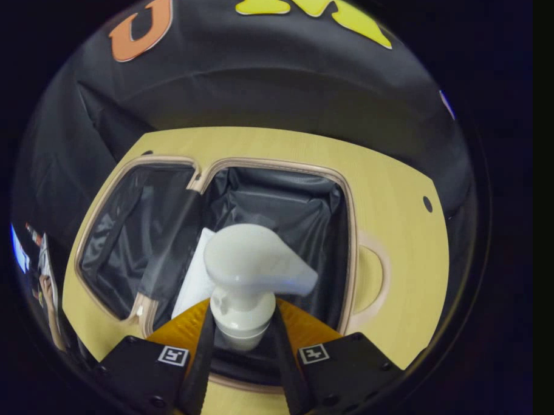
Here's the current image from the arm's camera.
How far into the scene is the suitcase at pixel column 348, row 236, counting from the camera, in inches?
9.0 inches
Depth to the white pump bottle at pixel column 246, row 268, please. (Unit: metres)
0.076 metres
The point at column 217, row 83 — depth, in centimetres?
39.2 centimetres
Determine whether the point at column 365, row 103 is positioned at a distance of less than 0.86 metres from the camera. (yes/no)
yes
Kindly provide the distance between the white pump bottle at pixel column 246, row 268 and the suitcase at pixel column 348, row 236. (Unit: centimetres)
18.5 centimetres
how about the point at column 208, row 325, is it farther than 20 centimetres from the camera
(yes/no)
no
